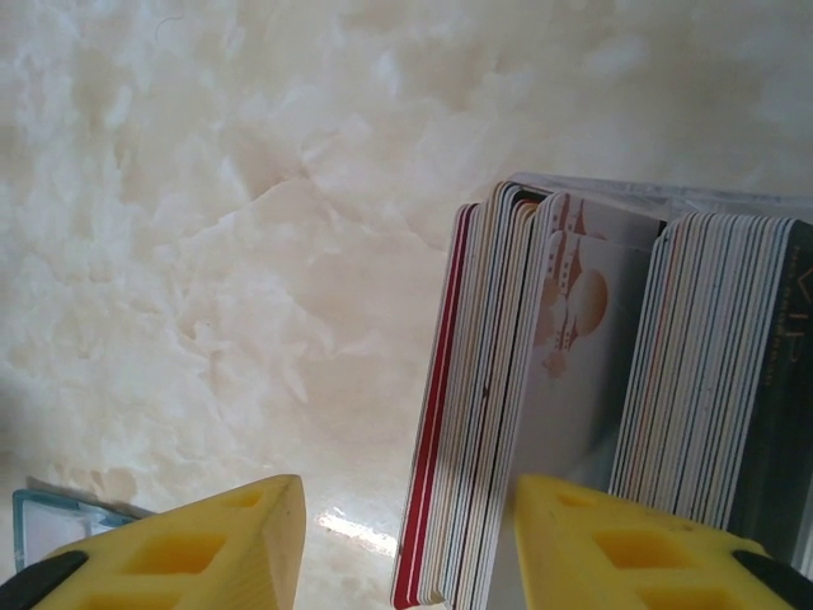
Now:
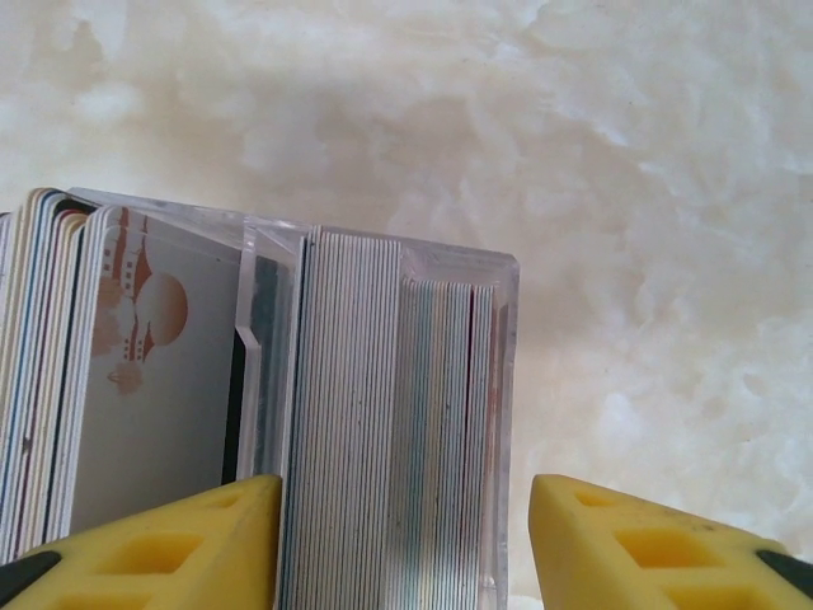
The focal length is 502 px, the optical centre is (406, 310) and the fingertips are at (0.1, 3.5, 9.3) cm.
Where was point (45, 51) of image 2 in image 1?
[562, 13]
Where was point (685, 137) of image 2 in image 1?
out of view
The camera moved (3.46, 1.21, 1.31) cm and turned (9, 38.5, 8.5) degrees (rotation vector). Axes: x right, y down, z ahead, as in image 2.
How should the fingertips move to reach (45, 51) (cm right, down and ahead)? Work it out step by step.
In image 1: (562, 13)
Lens distortion: small
Without the rotation = (562, 13) rotated by (-9, -38.5, -8.5) degrees = (172, 108)
Parallax in x = 172 - 45 = 127 px
Pixels from centre = 172 - 406 = -234 px
Depth = (focal length × move right - pixels from centre × move ahead) / parallax = (502 × 3.46 - (-234) × 1.31) / 127 = (1736.92 - (-306.54)) / 127 = 2043.46 / 127 = 16.1 cm
Right of the camera ≈ -11.8 cm
Down from the camera ≈ -8.4 cm
Offset = (right, down, depth) - fingertips = (-11.8, -8.4, 16.1) - (0.1, 3.5, 9.3) = (-11.9, -11.9, 6.8) cm
Between the fingers? no
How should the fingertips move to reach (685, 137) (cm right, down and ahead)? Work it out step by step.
In image 1: out of view, so can't triangulate
Depth ≈ 20.2 cm
Right of the camera ≈ 11.4 cm
Down from the camera ≈ -7.0 cm
Offset = (right, down, depth) - fingertips = (11.4, -7.0, 20.2) - (0.1, 3.5, 9.3) = (11.3, -10.5, 10.9) cm
Between the fingers? no
